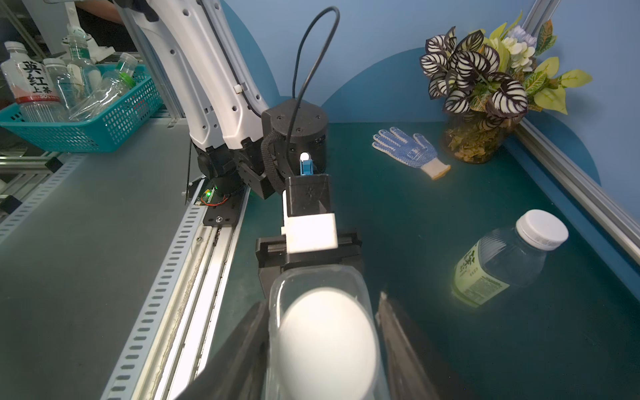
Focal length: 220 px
depth to the white cap at pixel (542, 228) (m): 0.248
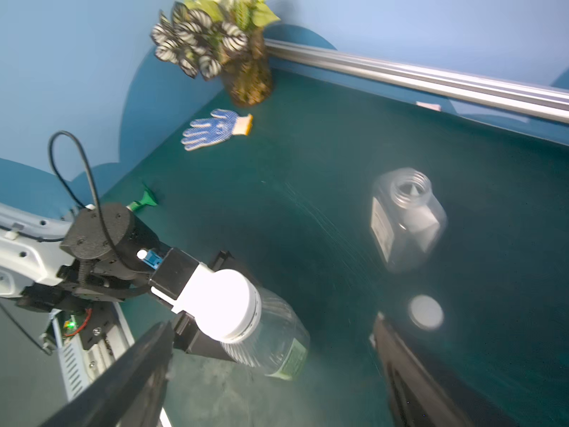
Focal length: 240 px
depth to pixel (346, 267) (m): 0.413
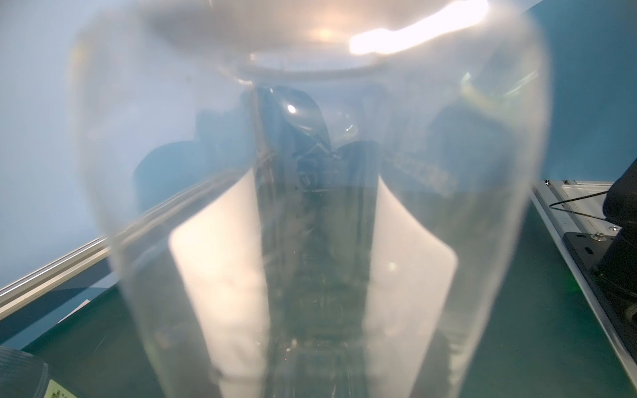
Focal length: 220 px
depth to pixel (69, 277) (m): 0.368
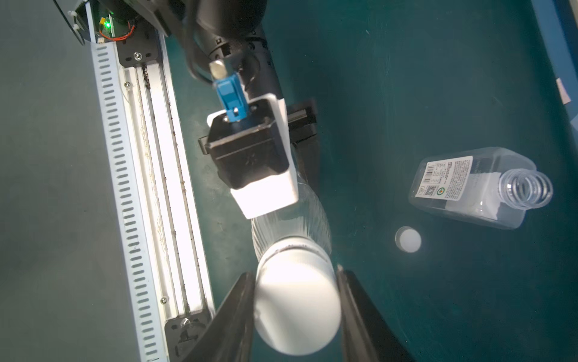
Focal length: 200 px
depth to pixel (458, 298) (m): 0.356
